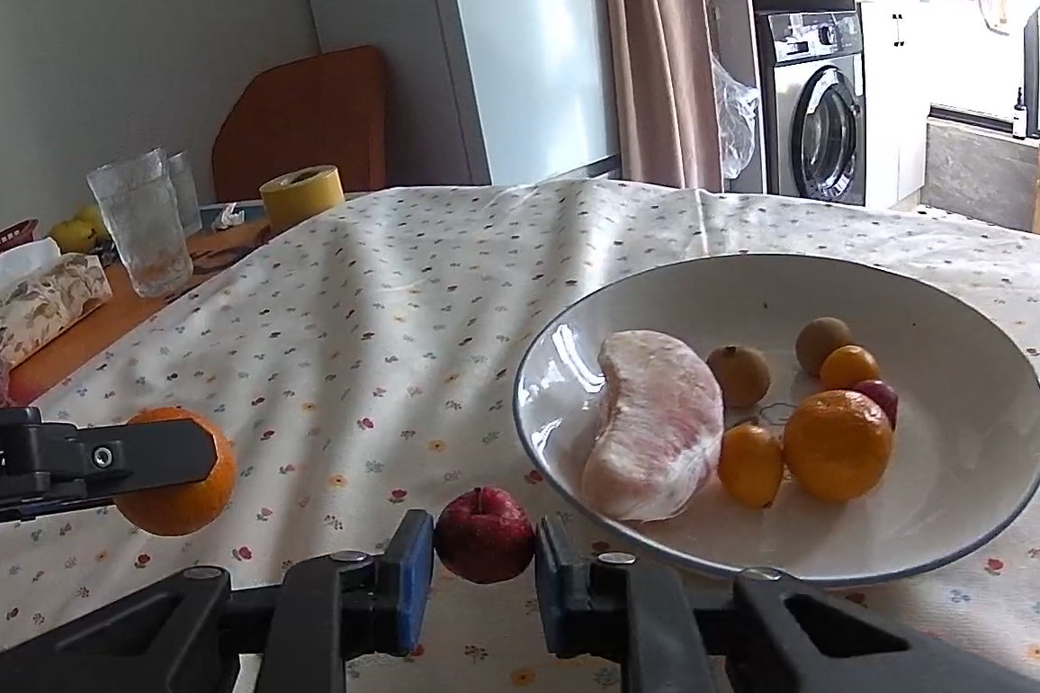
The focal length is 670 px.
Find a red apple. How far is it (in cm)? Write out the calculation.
Location: (486, 530)
Edges: (450, 503), (520, 573)
Size in the image = sqrt((520 - 450)^2 + (573 - 503)^2) = 99 px
Physical size ≈ 1.9 cm
Depth = focal length * physical size / size in the image = 670 * 1.9 / 99 = 12.9 cm
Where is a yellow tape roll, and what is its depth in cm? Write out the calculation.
Location: (306, 193)
Edges: (266, 210), (339, 176)
Size in the image = sqrt((339 - 266)^2 + (210 - 176)^2) = 81 px
Physical size ≈ 7.7 cm
Depth = focal length * physical size / size in the image = 670 * 7.7 / 81 = 63.7 cm
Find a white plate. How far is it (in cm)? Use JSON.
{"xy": [971, 441], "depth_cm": 20.1}
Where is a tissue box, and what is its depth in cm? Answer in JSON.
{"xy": [1, 331], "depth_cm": 45.3}
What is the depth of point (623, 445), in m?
0.196
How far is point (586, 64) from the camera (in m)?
1.145
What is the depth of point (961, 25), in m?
1.862
